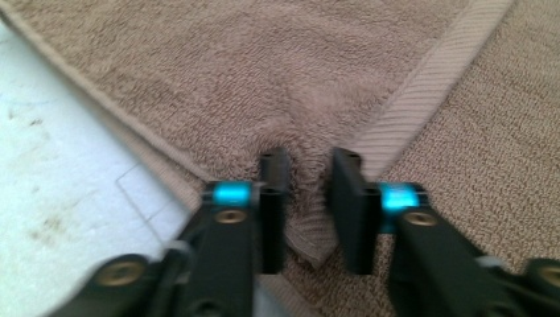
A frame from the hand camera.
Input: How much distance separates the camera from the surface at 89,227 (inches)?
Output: ~4.3 inches
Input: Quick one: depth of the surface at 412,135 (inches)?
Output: ~4.4 inches
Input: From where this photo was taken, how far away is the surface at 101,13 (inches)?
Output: ~6.3 inches
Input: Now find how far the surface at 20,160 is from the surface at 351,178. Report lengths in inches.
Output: ~5.5 inches
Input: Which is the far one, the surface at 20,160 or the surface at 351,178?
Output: the surface at 20,160
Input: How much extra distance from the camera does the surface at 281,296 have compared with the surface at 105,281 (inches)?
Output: ~1.2 inches
